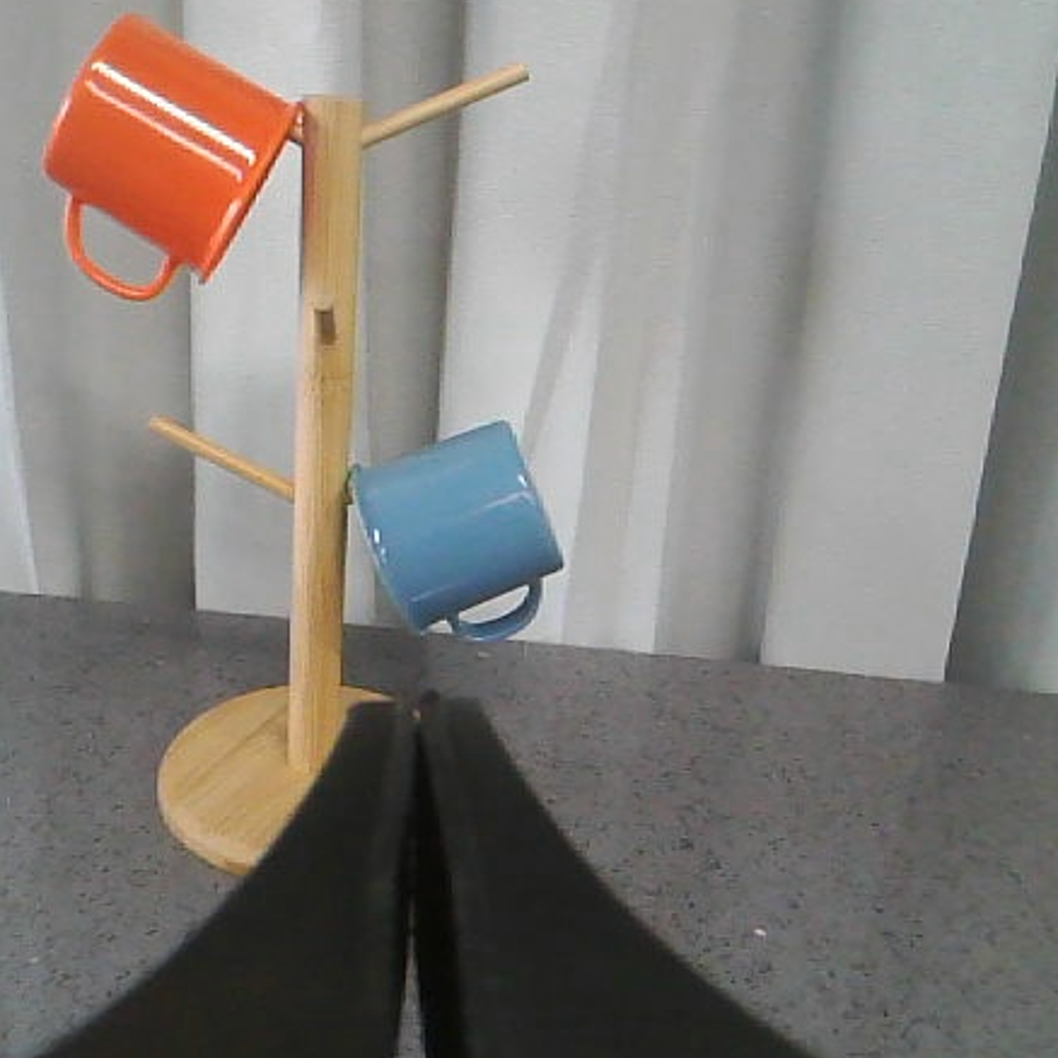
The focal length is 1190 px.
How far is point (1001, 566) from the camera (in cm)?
63.0
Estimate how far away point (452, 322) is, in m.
0.607
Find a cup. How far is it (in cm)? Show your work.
Pixel: (165, 141)
Edge pixels: (59, 117), (243, 219)
Apparent size = sqrt((243 - 59)^2 + (219 - 117)^2) = 210 px
Physical size: about 7.1 cm
Depth = focal length * physical size / apparent size = 1190 * 7.1 / 210 = 40.2 cm
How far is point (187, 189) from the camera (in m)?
0.417
